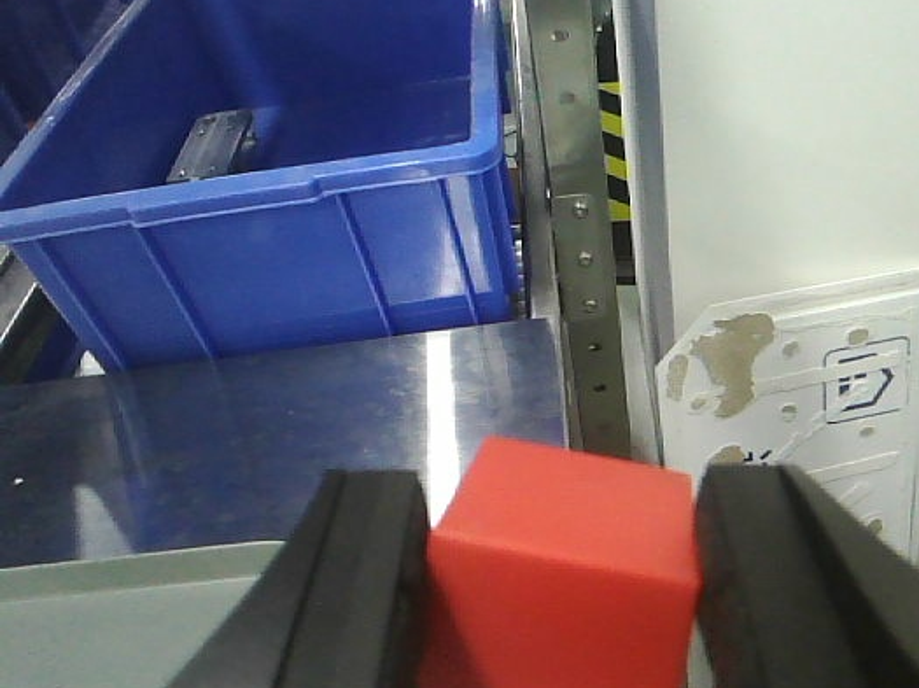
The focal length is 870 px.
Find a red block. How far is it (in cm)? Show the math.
Pixel: (557, 603)
Edge pixels: (433, 587), (696, 604)
Size in the image = sqrt((696 - 433)**2 + (604 - 587)**2) = 264 px
Actual size ~ 2.9 cm
Depth = focal length * actual size / size in the image = 870 * 2.9 / 264 = 9.6 cm
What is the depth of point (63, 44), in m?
1.060
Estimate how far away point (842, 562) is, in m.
0.084
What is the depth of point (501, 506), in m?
0.099
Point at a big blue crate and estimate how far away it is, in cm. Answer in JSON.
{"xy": [265, 235], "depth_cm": 57.5}
